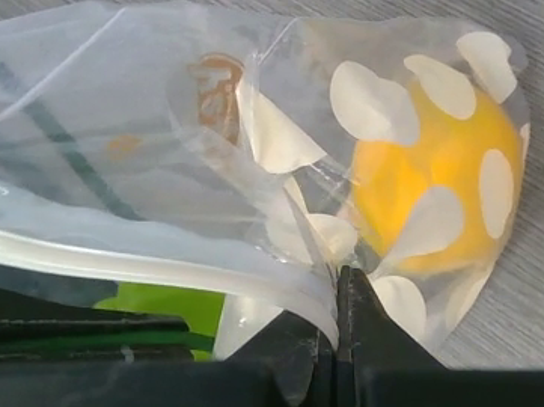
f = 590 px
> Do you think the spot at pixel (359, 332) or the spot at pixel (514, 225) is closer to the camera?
spot at pixel (359, 332)
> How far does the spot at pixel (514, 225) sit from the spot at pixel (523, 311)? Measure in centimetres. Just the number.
4
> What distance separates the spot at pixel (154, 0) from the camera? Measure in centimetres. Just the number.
36
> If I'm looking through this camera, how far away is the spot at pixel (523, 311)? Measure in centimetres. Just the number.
26
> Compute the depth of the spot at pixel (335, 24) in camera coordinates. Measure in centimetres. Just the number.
29
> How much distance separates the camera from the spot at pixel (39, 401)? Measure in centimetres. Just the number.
3
